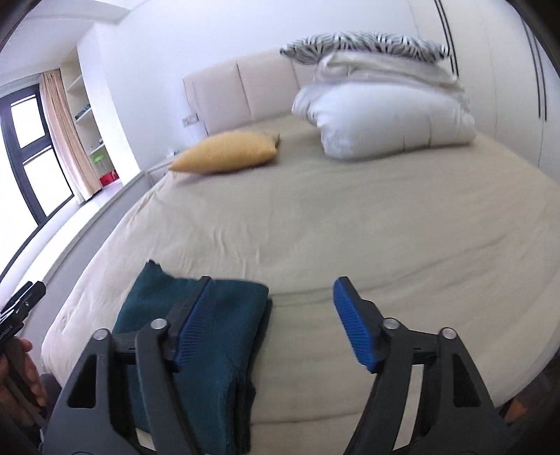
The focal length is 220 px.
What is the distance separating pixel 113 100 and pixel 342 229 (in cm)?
221.8

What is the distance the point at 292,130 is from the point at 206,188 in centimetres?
69.9

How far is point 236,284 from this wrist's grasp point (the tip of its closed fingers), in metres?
0.224

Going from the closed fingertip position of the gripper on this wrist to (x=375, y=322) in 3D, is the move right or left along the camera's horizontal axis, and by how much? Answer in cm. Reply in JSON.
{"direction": "right", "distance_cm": 4.0}

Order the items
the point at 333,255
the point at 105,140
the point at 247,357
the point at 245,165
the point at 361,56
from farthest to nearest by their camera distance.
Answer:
the point at 105,140, the point at 245,165, the point at 361,56, the point at 333,255, the point at 247,357

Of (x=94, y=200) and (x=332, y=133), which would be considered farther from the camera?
(x=94, y=200)

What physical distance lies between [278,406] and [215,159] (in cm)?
75.0

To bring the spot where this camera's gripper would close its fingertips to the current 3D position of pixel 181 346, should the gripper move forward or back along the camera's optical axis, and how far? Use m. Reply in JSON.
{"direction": "back", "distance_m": 0.064}

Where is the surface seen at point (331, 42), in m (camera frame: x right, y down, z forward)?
(0.177, -0.561, 0.472)

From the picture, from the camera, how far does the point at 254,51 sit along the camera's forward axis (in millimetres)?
1453

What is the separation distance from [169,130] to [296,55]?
1.812 m

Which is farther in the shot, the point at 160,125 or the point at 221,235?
the point at 160,125

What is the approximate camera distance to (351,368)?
20.2 centimetres

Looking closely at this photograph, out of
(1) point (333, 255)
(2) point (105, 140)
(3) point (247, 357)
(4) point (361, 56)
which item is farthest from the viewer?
(2) point (105, 140)

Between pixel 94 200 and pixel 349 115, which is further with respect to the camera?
pixel 94 200

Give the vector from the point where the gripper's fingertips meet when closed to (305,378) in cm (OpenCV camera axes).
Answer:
(3.6, 14.7, 7.8)

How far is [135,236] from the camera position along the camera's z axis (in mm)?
605

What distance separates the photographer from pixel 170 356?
5.9 centimetres

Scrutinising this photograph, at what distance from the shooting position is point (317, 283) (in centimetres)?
32.0

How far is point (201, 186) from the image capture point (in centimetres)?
78.6

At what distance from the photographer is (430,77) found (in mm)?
440

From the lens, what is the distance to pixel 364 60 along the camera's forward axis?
0.471 meters

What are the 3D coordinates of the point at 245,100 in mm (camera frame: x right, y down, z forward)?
(-240, -1045, 1608)

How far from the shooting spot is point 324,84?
24.18 inches

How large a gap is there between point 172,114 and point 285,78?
116.8 cm

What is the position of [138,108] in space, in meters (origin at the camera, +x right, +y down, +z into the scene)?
(-1.338, -1.140, 1.592)

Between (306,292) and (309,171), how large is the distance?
1.452 ft
